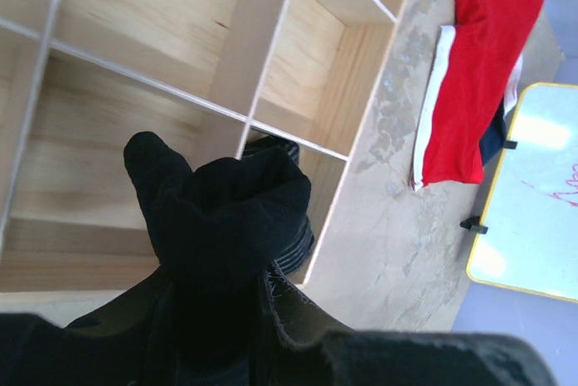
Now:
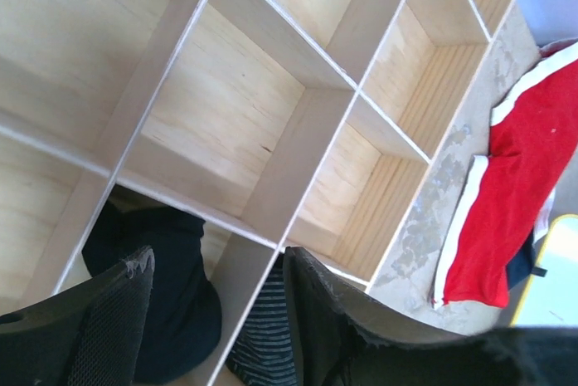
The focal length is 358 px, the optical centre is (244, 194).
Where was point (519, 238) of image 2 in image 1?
[490, 111]
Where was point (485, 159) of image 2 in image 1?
[452, 29]
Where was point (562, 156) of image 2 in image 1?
[528, 18]
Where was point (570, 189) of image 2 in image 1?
[537, 61]
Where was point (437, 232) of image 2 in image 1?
[411, 113]
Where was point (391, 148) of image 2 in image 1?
[354, 13]
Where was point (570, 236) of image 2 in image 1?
[537, 105]
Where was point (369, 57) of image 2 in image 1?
out of view
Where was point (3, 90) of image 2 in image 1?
out of view
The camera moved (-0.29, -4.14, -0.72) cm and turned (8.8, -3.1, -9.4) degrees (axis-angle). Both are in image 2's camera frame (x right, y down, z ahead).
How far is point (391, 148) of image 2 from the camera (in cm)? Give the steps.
In image 1: (354, 13)
Lens distortion: small
Corrected for the turn = (354, 13) rotated by (-8.8, 3.1, 9.4) degrees = (391, 95)
Parallax in y = 95 - 148 = -53 px
Pixels from centre = 95 - 194 = -99 px
Depth = (focal length * move down - pixels from centre * move ahead) / parallax = (358 * (-4.14) - (-99) * (-0.72)) / (-53) = (-1482.12 - 71.28) / (-53) = -1553.4 / (-53) = 29.3 cm
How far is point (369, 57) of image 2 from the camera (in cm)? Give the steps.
In image 1: out of view, so can't triangulate
Depth ~ 21.9 cm
